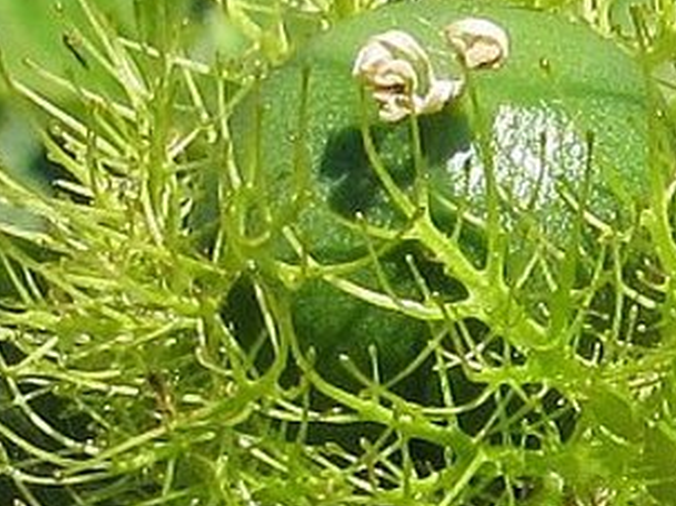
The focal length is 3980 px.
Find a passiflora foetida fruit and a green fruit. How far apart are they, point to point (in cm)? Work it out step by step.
Passiflora foetida fruit: at (451, 310), depth ≈ 15.8 cm
Green fruit: at (438, 163), depth ≈ 16.1 cm
Gap across the image ≈ 0.6 cm
Depth gap = 16.1 - 15.8 = 0.3 cm
Distance = sqrt(gap across the image^2 + depth gap^2) = sqrt(0.6^2 + 0.3^2) = 0.7 cm
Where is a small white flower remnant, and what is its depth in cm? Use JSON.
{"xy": [416, 72], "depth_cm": 15.8}
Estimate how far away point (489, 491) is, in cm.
16.2
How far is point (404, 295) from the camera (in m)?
0.159
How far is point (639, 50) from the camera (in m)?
0.163
